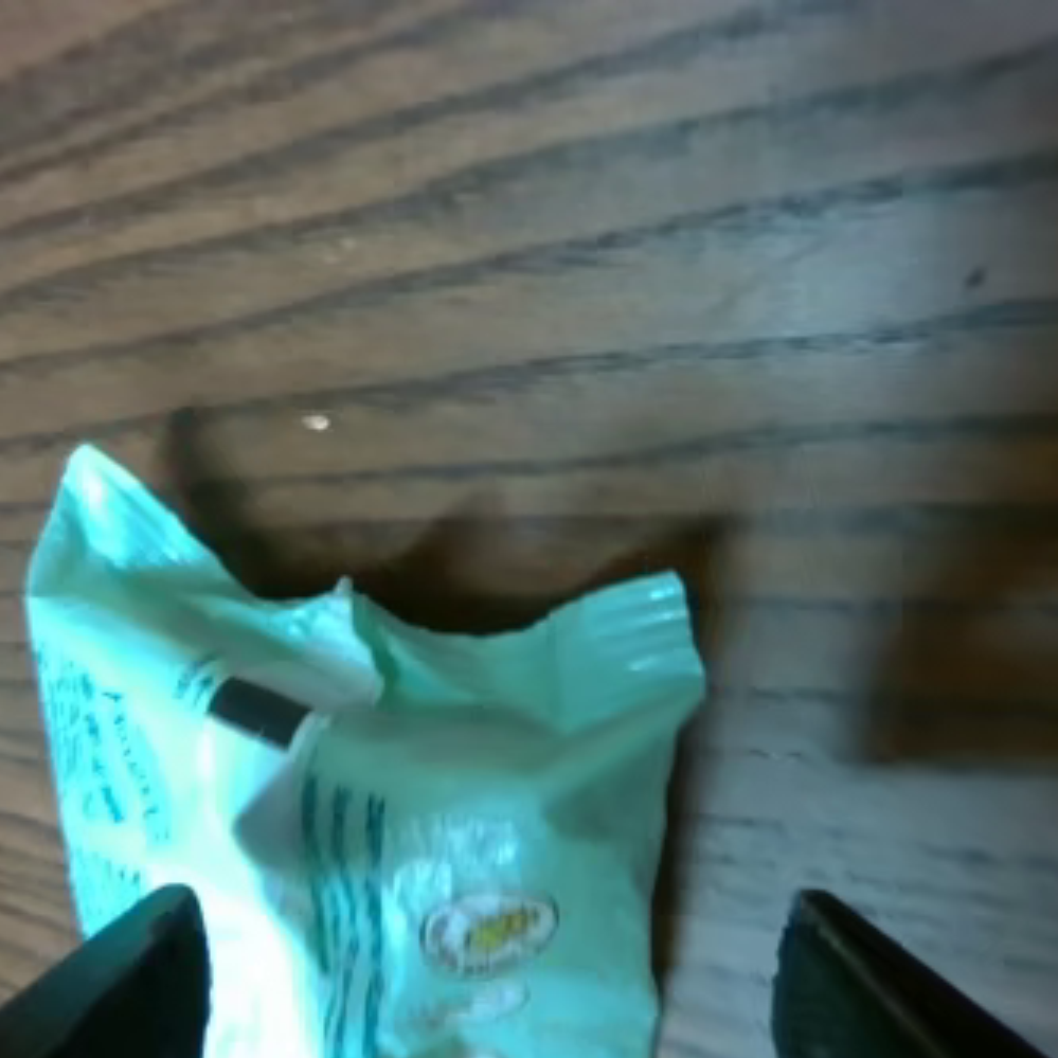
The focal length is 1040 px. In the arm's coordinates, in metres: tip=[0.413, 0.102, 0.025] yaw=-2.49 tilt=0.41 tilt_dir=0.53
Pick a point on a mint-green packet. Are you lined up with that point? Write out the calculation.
Mint-green packet: at (386, 779)
Going straight down, the gripper lands at: (527, 876)
Error right in the picture ~ -0.012 m
Error up in the picture ~ 0.012 m
Picture right, in the arm's axes = (cos(yaw), sin(yaw)) = (cos(-2.49), sin(-2.49)) = (-0.795, -0.606)
Picture up, in the arm's axes = (-sin(yaw), cos(yaw)) = (0.606, -0.795)
Move = error right * picture right + error up * picture up = -0.012 * (-0.795, -0.606) + 0.012 * (0.606, -0.795) = (0.017, -0.002) m
New position = tip + move = (0.413, 0.102) + (0.017, -0.002) = (0.430, 0.100) m
Distance to move = sqrt(0.017**2 + (-0.002)**2) = 0.017 m
Lined up (within 0.02 m)? 0.017 < 0.02, so yes
